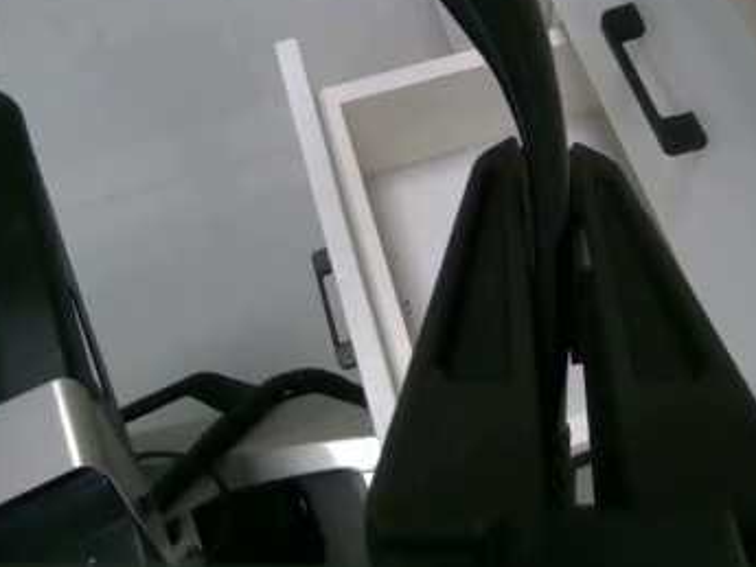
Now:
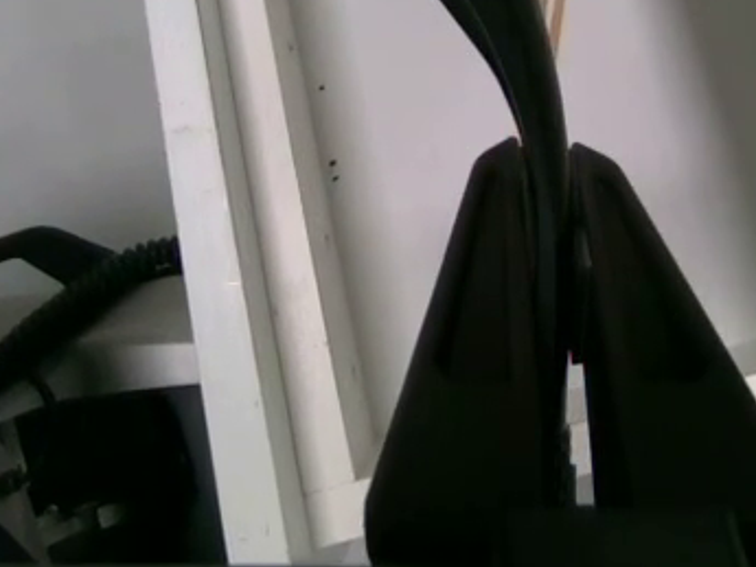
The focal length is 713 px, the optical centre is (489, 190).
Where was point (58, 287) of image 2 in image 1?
[218, 415]
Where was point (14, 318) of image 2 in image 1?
[190, 439]
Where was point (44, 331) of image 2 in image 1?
[216, 442]
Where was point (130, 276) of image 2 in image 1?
[266, 399]
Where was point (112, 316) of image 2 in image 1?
[257, 430]
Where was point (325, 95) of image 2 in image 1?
[397, 260]
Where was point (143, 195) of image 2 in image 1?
[253, 350]
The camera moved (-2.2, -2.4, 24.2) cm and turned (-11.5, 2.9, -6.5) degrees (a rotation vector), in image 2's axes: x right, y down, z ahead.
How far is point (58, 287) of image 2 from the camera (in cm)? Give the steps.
Same point in image 1: (218, 415)
Lens distortion: small
Without the rotation = (218, 415) rotated by (11.5, -2.9, 6.5) degrees = (171, 235)
Shift in x = 171 − 58 = 113 px
Pixels from centre = 171 − 489 = -318 px
Depth = (focal length × move right − pixels from centre × move ahead) / shift = (713 × (-2.2) − (-318) × 24.2) / 113 = (-1568.6 − (-7695.6)) / 113 = 6127 / 113 = 54.2 cm
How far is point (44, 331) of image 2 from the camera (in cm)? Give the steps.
Same point in image 1: (216, 442)
Lens distortion: small
Without the rotation = (216, 442) rotated by (11.5, -2.9, 6.5) degrees = (169, 260)
Shift in x = 169 − 44 = 125 px
Pixels from centre = 169 − 489 = -320 px
Depth = (focal length × move right − pixels from centre × move ahead) / shift = (713 × (-2.2) − (-320) × 24.2) / 125 = (-1568.6 − (-7744)) / 125 = 6175.4 / 125 = 49.4 cm
